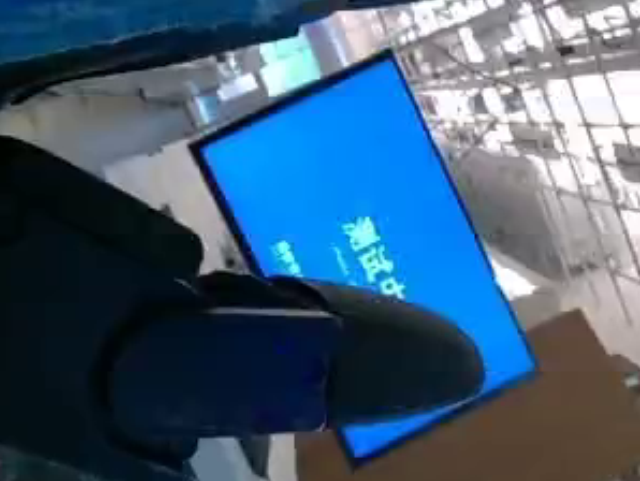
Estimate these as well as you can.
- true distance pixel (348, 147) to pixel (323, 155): 0.04 meters
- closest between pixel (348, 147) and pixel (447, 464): pixel (348, 147)
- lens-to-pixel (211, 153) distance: 1.28 meters
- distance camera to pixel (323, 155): 1.28 meters
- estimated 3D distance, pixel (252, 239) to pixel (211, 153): 0.14 meters
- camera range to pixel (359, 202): 1.29 meters
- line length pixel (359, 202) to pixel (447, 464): 2.47 meters
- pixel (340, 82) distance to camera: 1.27 meters
